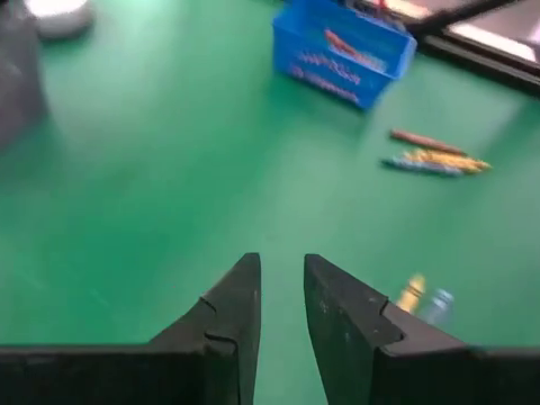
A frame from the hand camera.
Image up/down needed from the tool axis for the yellow crayon at pixel (416, 281) ... down
the yellow crayon at pixel (416, 281) ahead of fingertips along the tool axis ... 0.16 meters
the blue crayon at pixel (398, 163) ahead of fingertips along the tool axis ... 0.27 meters
the blue crayon at pixel (398, 163) side-to-side offset from the gripper axis ... right by 0.14 meters
